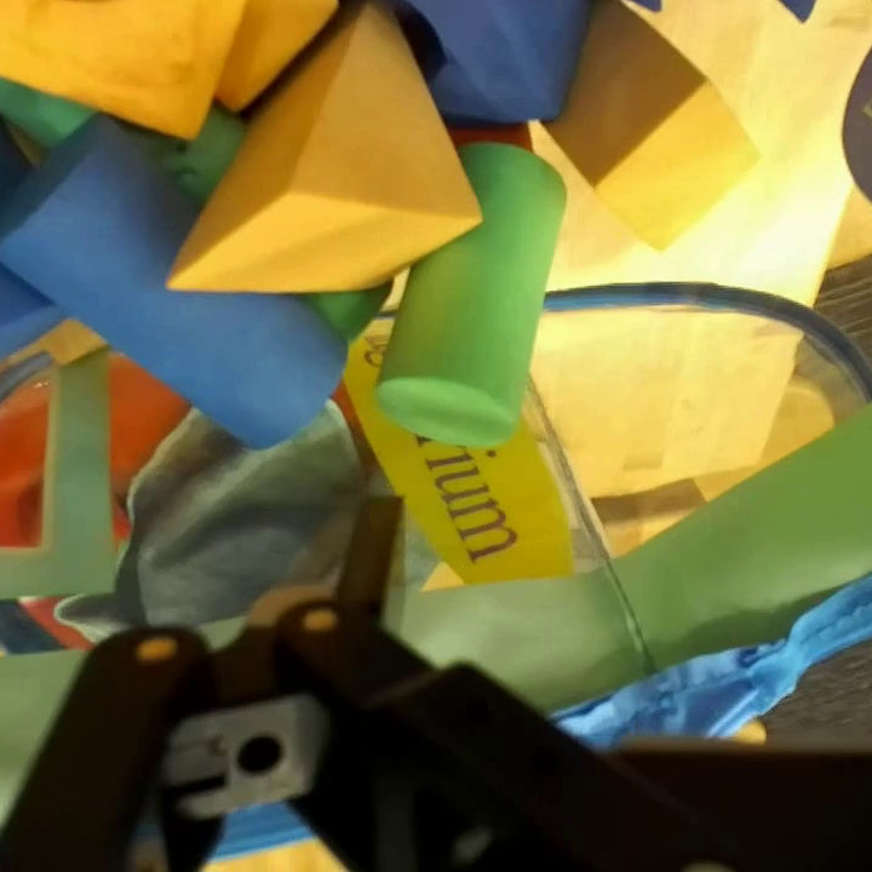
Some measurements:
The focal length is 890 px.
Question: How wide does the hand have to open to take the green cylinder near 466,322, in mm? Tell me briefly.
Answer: Around 36 mm across.

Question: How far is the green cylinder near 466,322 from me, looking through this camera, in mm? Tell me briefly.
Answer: The camera is 223 mm from the green cylinder near 466,322.

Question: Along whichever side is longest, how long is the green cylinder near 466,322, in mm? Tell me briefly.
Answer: Approximately 82 mm.

